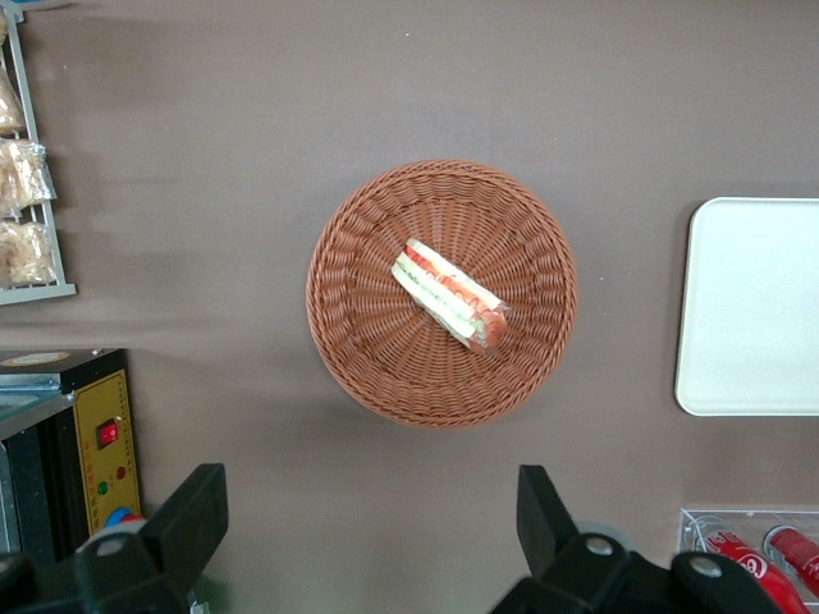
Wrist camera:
Input: At the same distance, could all of the sandwich located at (448, 293) be captured in a frame sized to just contain the round wicker basket located at (373, 346)?
Output: yes
Input: Asked which side of the yellow panel located at (95, 443) the sandwich located at (448, 293) is on, which answer would be the truth, right or left?
Output: right
Input: If a lid made to fit the round wicker basket located at (373, 346) were put over the sandwich located at (448, 293), would it be too small?
Output: no
Input: Explaining to a person looking back at the camera: is the yellow panel located at (95, 443) on their right or left relative to the sandwich located at (448, 293)?
Output: right
